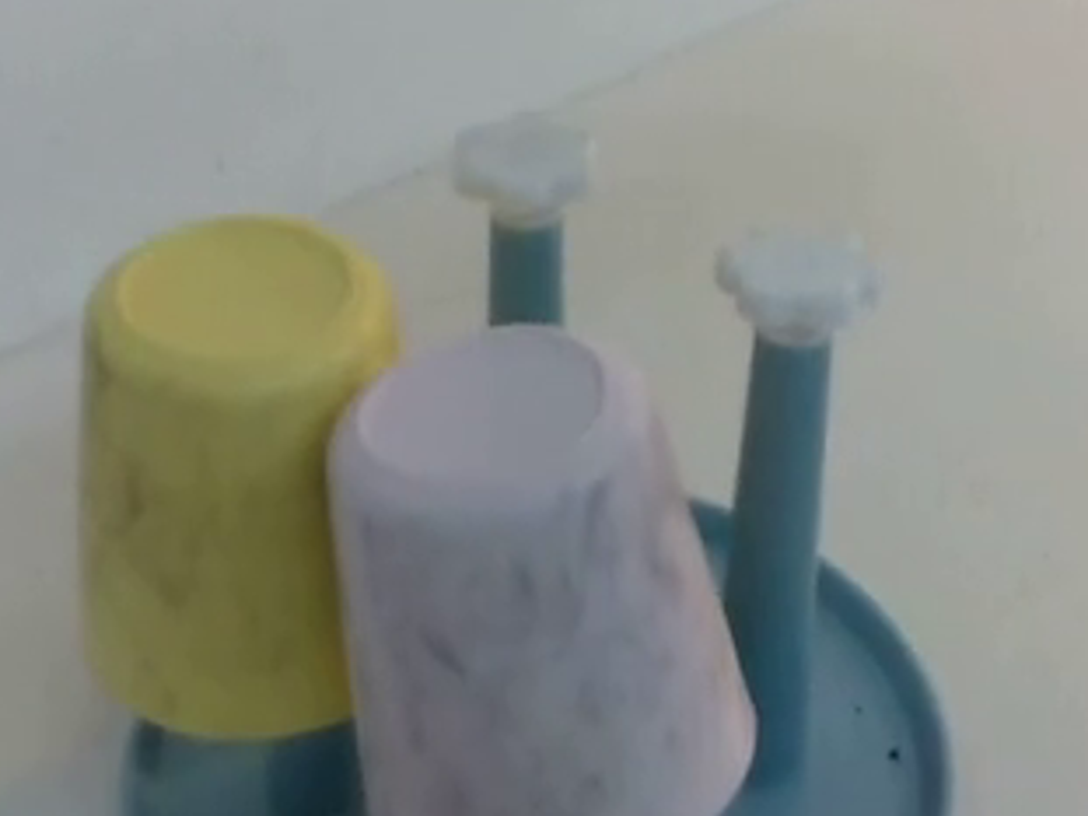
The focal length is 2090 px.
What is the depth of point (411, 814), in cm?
39.0
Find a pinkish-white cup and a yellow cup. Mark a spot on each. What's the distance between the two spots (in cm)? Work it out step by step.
Pinkish-white cup: at (550, 702), depth ~ 36.8 cm
Yellow cup: at (239, 330), depth ~ 38.8 cm
Gap across the image ~ 8.8 cm
Depth gap = 38.8 - 36.8 = 2.0 cm
Straight-line distance = sqrt(gap across the image**2 + depth gap**2) = sqrt(8.8**2 + 2.0**2) = 9.0 cm
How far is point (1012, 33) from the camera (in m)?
0.750
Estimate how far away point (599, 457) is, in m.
0.349
